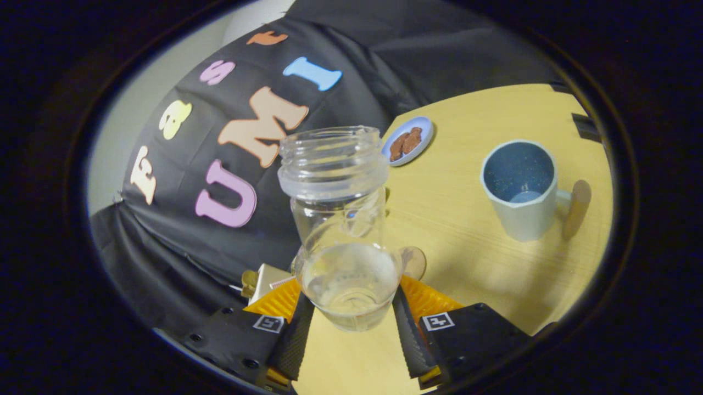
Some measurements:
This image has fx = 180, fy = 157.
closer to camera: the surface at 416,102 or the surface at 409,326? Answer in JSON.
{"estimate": "surface at 409,326"}

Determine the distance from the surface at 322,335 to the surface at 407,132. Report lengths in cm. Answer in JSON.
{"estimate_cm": 66.3}

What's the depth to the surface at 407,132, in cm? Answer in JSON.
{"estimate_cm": 51.5}

